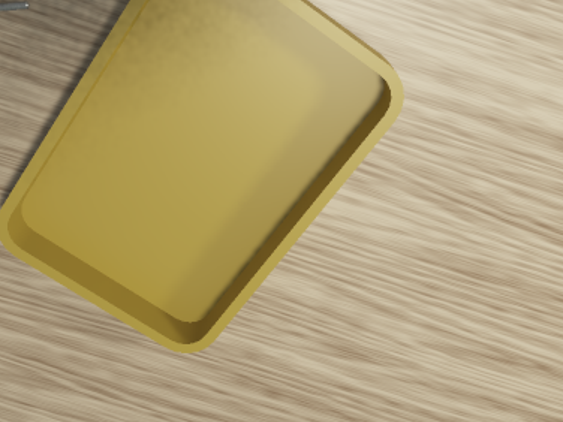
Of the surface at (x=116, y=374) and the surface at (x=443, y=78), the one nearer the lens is the surface at (x=443, y=78).
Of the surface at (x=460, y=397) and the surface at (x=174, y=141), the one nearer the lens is the surface at (x=174, y=141).
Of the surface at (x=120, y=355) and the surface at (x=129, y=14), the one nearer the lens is the surface at (x=129, y=14).
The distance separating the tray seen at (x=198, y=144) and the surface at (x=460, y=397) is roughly 0.224m.
